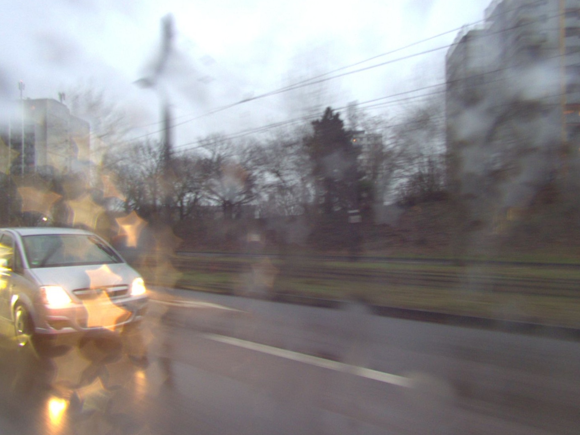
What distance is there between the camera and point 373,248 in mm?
34485

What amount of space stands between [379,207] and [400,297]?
34.3 m

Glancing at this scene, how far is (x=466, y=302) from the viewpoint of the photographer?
26.9 feet

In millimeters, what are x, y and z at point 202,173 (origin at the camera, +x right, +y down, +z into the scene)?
(-8992, -4381, 43118)

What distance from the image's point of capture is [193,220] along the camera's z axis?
196 ft

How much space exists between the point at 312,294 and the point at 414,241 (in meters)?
26.5

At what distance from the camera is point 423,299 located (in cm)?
853

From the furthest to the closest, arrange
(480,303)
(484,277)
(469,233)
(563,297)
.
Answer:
(469,233), (484,277), (563,297), (480,303)

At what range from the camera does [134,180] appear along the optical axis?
4856 centimetres

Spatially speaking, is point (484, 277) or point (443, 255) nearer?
point (484, 277)

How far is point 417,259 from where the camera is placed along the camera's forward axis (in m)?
30.2

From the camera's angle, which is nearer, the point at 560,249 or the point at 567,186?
the point at 560,249

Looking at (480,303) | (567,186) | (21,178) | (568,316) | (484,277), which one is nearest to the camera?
(568,316)

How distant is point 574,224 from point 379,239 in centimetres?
1371

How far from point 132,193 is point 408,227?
34545 mm

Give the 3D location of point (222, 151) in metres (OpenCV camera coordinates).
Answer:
(-6.81, -6.41, 42.39)

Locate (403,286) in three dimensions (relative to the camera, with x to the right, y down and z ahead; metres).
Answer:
(3.01, 1.80, 11.25)

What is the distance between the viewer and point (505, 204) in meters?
35.5

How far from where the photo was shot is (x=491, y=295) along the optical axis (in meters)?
9.18

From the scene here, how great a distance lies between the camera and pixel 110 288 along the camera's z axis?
6929mm

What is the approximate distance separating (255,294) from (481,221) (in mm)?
29179

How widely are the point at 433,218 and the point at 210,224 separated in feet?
94.7

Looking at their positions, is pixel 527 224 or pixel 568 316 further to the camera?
pixel 527 224
